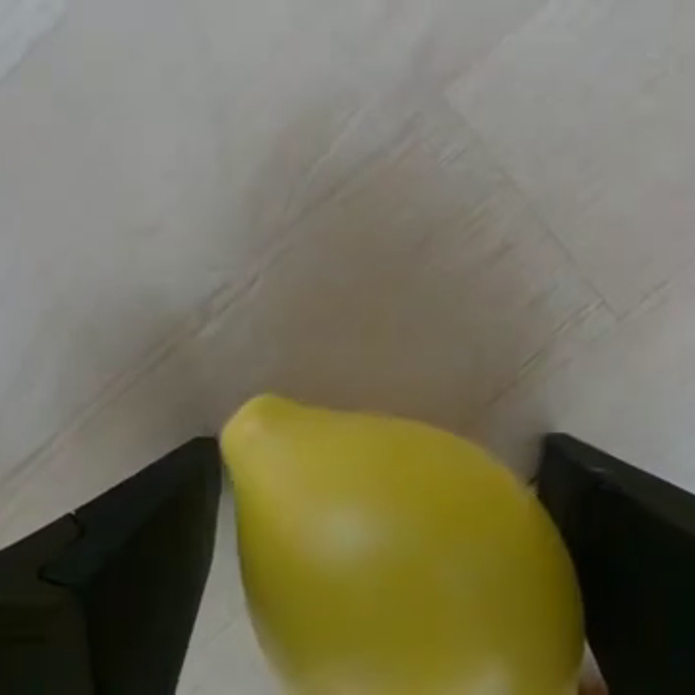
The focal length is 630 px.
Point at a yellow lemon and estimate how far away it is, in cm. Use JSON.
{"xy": [412, 587], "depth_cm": 6.6}
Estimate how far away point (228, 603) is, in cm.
10.3
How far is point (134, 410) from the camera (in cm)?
9.4
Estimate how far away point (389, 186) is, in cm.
8.8
